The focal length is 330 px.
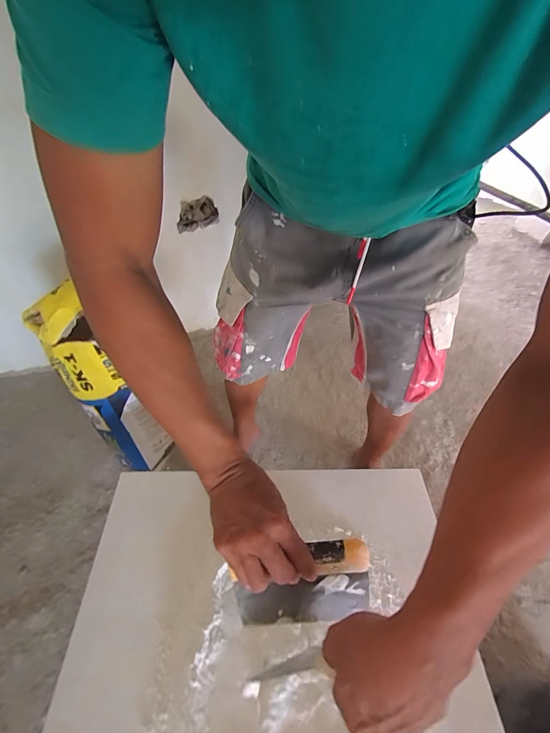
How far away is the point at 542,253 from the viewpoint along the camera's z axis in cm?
194.4

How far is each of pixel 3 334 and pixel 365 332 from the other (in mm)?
1140

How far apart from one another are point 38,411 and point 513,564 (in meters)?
1.389

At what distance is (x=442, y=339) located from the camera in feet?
1.863

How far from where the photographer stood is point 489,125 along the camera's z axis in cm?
19.9

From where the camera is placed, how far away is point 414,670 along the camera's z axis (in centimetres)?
21.2

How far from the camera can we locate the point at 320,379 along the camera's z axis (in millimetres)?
1263

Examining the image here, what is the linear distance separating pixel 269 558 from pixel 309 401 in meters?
0.914

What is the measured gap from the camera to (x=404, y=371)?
61.6 cm

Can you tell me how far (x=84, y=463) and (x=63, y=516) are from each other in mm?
168

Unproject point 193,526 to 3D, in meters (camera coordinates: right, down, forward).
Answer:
(-0.146, 0.288, 0.600)

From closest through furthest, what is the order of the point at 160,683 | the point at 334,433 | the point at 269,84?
the point at 269,84 < the point at 160,683 < the point at 334,433

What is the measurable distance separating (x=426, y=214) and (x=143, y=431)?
82.6cm

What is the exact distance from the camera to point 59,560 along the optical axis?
2.810 ft

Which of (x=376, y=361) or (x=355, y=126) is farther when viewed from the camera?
(x=376, y=361)

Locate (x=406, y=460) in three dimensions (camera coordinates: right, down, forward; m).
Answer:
(0.411, 0.294, 1.045)

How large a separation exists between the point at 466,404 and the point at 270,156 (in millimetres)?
1225

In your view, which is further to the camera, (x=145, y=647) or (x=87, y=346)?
(x=87, y=346)

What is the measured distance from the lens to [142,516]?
61.7 centimetres

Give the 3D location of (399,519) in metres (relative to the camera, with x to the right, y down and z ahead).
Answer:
(0.228, 0.281, 0.611)

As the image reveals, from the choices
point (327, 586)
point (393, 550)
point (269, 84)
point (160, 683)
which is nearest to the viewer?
point (269, 84)

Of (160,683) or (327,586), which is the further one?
(160,683)

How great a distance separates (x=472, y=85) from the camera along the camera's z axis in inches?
7.28
